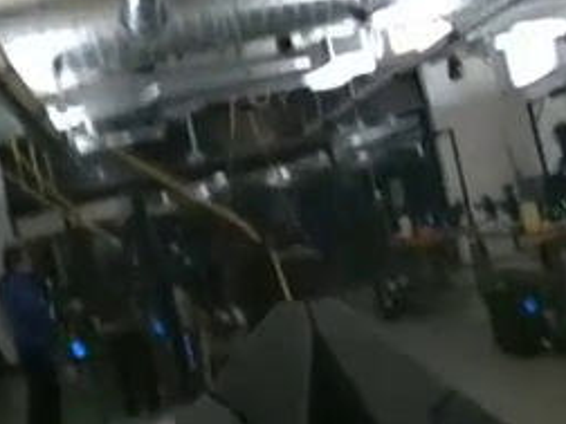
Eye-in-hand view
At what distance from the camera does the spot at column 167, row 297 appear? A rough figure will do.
About 497 cm.

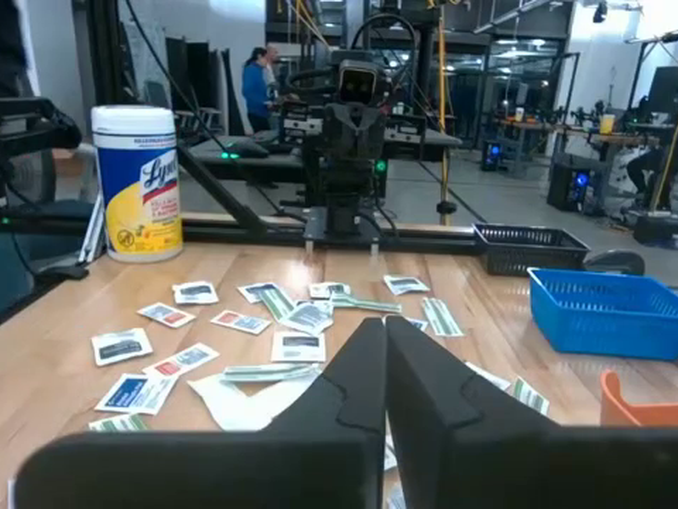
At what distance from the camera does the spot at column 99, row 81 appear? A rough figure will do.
About 67 cm.

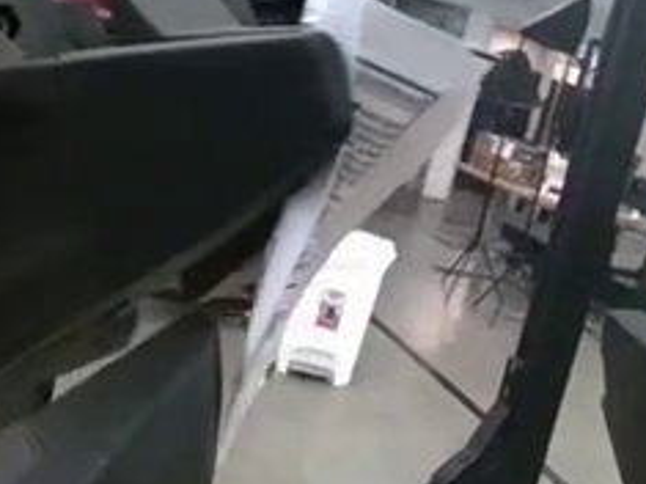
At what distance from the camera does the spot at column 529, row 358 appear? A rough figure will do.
About 64 cm.

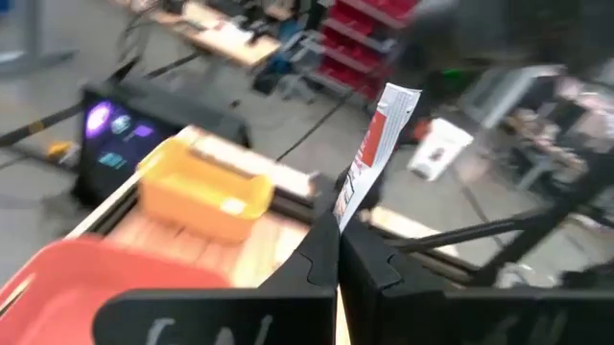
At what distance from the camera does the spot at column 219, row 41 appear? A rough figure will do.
About 166 cm.

